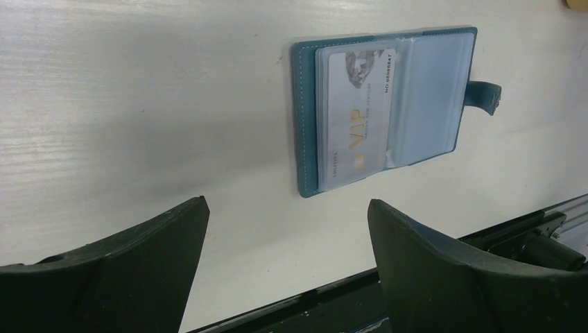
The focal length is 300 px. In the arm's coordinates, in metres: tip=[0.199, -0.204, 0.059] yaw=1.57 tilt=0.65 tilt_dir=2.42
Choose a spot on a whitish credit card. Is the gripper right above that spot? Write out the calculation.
Whitish credit card: pixel (360, 69)
Going straight down, the gripper lands at: (254, 165)
Offset right in the image ≈ 0.069 m
Offset up in the image ≈ 0.057 m
Image right, in the arm's axes = (cos(yaw), sin(yaw)) = (cos(1.57), sin(1.57)) = (0.001, 1.000)
Image up, in the arm's axes = (-sin(yaw), cos(yaw)) = (-1.000, 0.001)
Move = offset right × image right + offset up × image up = 0.069 × (0.001, 1.000) + 0.057 × (-1.000, 0.001) = (-0.057, 0.069) m
Target = tip + move = (0.199, -0.204) + (-0.057, 0.069) = (0.142, -0.135) m
Length of the move = √((-0.057)² + 0.069²) = 0.089 m
Lined up (within 0.02 m)? 0.089 ≥ 0.02, so no
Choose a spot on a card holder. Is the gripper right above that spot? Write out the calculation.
Card holder: pixel (378, 112)
Going straight down, the gripper lands at: (254, 165)
Offset right in the image ≈ 0.089 m
Offset up in the image ≈ 0.027 m
Image right, in the arm's axes = (cos(yaw), sin(yaw)) = (cos(1.57), sin(1.57)) = (0.001, 1.000)
Image up, in the arm's axes = (-sin(yaw), cos(yaw)) = (-1.000, 0.001)
Move = offset right × image right + offset up × image up = 0.089 × (0.001, 1.000) + 0.027 × (-1.000, 0.001) = (-0.027, 0.089) m
Target = tip + move = (0.199, -0.204) + (-0.027, 0.089) = (0.172, -0.115) m
Length of the move = √((-0.027)² + 0.089²) = 0.093 m
Lined up (within 0.02 m)? 0.093 ≥ 0.02, so no
